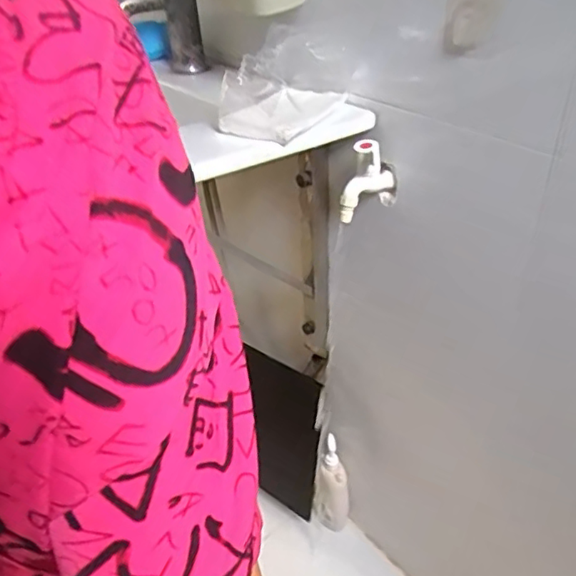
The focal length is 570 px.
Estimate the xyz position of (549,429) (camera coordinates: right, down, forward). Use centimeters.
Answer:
(33.9, 18.3, 71.6)

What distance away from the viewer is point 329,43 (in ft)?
2.270

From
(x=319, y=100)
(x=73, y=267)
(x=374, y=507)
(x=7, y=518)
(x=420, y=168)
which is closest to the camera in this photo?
(x=73, y=267)

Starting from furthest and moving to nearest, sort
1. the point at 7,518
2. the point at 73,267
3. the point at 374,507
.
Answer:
the point at 374,507 > the point at 7,518 > the point at 73,267

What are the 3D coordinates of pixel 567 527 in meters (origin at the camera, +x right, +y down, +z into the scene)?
(0.375, 0.320, 0.734)

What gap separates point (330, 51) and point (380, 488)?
72.1cm

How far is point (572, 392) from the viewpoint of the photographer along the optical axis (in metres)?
0.677

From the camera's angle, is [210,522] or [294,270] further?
[294,270]

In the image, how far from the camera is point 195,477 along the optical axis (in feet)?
0.749

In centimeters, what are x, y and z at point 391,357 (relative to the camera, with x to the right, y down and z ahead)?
(15.7, 10.6, 85.0)

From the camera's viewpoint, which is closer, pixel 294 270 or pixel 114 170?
pixel 114 170

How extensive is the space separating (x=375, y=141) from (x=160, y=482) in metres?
0.519

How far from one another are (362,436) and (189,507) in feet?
2.671

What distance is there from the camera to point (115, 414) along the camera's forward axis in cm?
20.0

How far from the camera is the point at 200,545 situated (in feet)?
0.764

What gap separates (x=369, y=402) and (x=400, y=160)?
1.420 feet

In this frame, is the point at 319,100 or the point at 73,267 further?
the point at 319,100

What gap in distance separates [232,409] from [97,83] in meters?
0.143

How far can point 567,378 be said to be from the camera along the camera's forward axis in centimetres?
67.2

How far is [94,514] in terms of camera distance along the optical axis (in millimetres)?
213

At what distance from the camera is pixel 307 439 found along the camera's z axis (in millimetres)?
940

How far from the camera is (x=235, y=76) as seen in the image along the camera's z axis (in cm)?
58.7

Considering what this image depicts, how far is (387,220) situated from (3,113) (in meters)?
0.614
